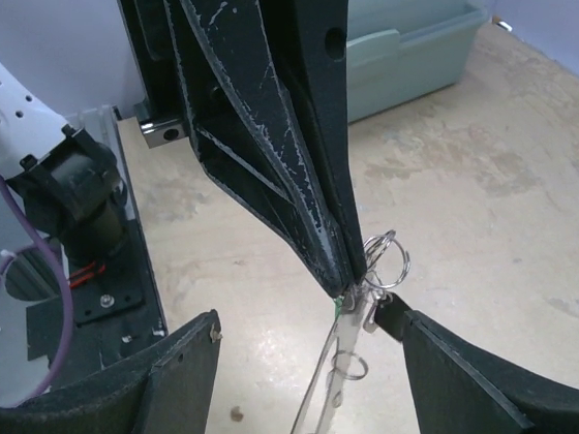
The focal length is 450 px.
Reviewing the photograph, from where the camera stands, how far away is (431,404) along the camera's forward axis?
0.11 m

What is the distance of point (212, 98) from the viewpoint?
15.9cm

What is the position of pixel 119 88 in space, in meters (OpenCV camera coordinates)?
(-0.265, -0.201, 0.723)

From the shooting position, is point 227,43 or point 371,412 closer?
point 227,43

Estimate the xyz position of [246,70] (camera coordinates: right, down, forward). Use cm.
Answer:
(-1.2, -4.1, 12.9)

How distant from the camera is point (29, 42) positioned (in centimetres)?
63.6

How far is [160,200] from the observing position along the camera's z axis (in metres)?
0.58

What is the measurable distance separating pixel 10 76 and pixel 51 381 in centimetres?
26.1

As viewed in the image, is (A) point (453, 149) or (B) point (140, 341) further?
(A) point (453, 149)

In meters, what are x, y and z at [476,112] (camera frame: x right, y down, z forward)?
(0.278, -0.156, 0.655)

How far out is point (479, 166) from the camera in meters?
0.58

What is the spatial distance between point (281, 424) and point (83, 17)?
0.58 metres

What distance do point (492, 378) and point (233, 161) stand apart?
0.13 metres

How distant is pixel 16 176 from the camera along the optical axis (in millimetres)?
406

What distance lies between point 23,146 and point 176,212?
19.9 cm

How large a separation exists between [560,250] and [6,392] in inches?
22.72

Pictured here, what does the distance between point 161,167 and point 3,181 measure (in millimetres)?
227

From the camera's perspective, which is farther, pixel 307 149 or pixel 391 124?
pixel 391 124

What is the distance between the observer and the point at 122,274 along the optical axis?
49.8cm

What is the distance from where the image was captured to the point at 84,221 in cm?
46.5

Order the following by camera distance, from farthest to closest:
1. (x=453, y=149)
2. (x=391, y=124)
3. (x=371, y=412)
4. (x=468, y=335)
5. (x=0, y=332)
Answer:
(x=391, y=124), (x=453, y=149), (x=0, y=332), (x=468, y=335), (x=371, y=412)

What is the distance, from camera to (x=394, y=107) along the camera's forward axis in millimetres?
677

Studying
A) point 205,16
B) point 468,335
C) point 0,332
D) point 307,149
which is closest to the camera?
point 205,16
